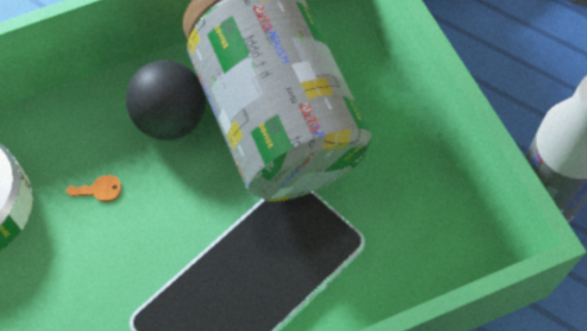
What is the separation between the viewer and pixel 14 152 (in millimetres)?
554

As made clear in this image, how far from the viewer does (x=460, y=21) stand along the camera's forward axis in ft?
1.994

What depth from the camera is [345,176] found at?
0.540 metres

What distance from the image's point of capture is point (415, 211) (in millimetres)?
526

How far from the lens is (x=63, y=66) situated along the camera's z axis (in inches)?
22.29

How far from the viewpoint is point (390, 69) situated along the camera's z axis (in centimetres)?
58.4

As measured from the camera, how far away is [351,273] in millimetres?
505
